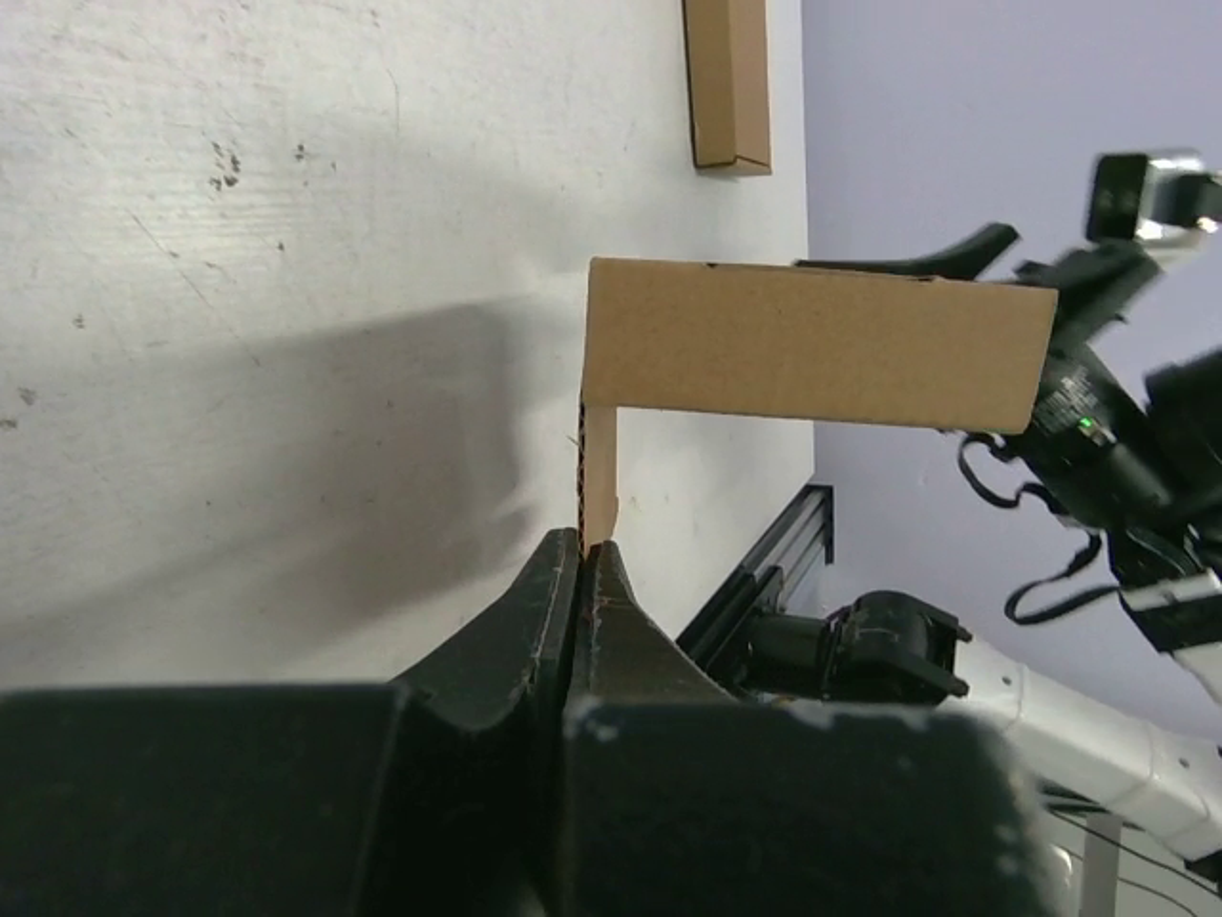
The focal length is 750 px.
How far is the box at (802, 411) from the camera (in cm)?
12.7
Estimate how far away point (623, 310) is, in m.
0.13
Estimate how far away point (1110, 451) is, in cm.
34.5
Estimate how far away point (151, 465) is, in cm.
17.9
